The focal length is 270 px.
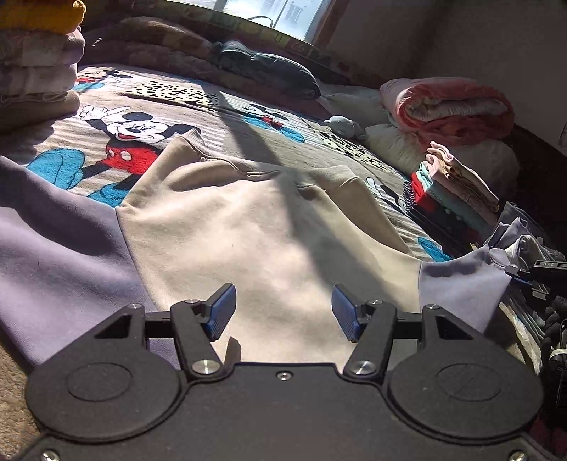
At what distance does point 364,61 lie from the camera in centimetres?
157.4

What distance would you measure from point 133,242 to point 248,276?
3.62 inches

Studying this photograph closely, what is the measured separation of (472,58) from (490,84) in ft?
0.924

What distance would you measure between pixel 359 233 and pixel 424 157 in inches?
28.11

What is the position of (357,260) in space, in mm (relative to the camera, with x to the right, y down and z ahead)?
(81, 36, 290)

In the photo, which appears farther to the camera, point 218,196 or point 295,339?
point 218,196

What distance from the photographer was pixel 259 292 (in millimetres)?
193

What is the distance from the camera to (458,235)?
52.2 cm

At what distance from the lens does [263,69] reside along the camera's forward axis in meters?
1.118

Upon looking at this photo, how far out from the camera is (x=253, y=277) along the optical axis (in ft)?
0.662

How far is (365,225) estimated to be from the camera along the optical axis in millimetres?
372

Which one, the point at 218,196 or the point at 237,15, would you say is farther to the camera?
the point at 237,15

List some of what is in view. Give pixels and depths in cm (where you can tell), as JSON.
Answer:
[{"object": "window", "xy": [269, 14]}, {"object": "cream sweatshirt", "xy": [255, 227], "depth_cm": 25.3}, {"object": "cartoon-mouse blanket", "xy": [117, 141], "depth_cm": 29.8}]

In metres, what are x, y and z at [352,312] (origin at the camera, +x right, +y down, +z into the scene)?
(0.028, 0.035, 0.104)

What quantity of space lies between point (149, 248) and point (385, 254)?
11.11 inches

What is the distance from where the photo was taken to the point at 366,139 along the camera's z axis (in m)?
1.118

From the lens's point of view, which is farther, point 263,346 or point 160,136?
point 160,136

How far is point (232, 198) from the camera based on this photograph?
0.281m
